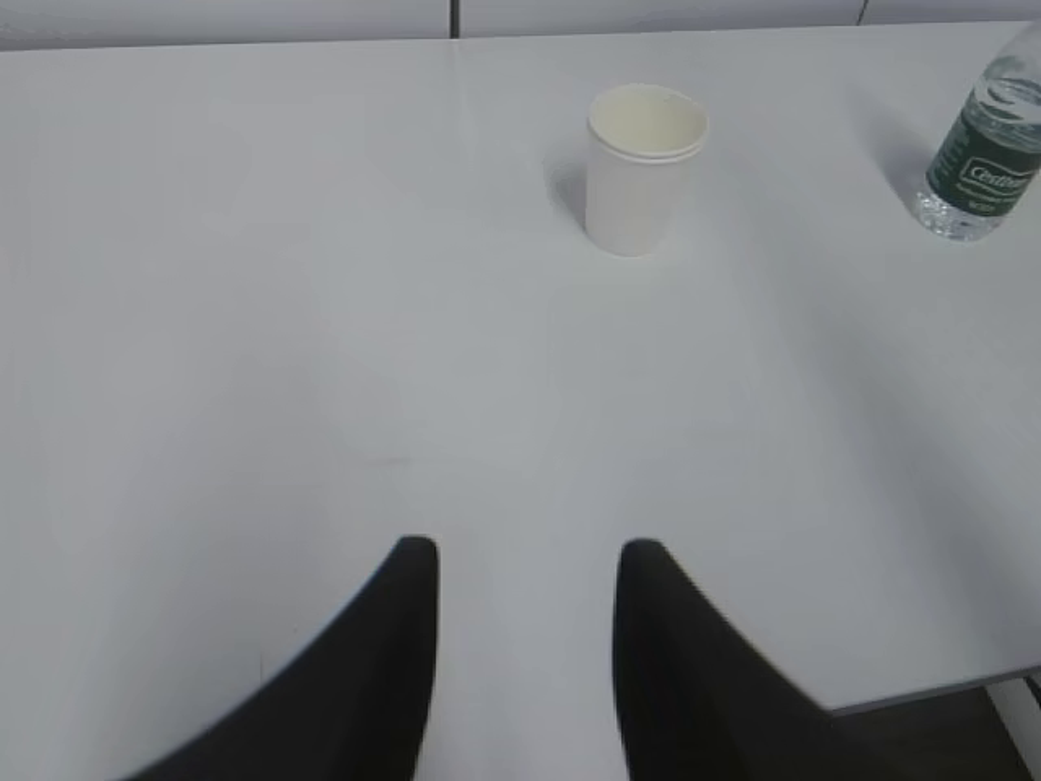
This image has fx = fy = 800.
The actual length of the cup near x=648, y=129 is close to 10cm.
